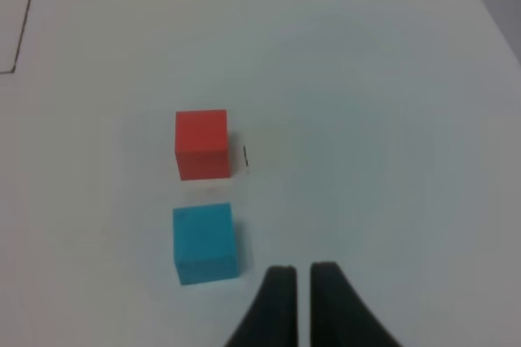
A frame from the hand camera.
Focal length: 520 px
What lateral offset separates the small red matte cube seen at column 202, row 144 from the gripper's fingertips (inches)? A rough figure will do.

The left/right displacement of the small red matte cube seen at column 202, row 144 relative to the tool tip is 2 in to the left.

Estimate the distance between the fingertips and the small light-blue matte cube seen at column 205, row 243. (Unit: inches) A rough figure will do.

Distance from the fingertips to the small light-blue matte cube seen at column 205, row 243: 9 in.

What advance is still needed to bring the fingertips level with the small red matte cube seen at column 202, row 144 (inches)? A rough figure will do.

Looking down the gripper's axis, the fingertips are behind the small red matte cube seen at column 202, row 144 by 11 in.

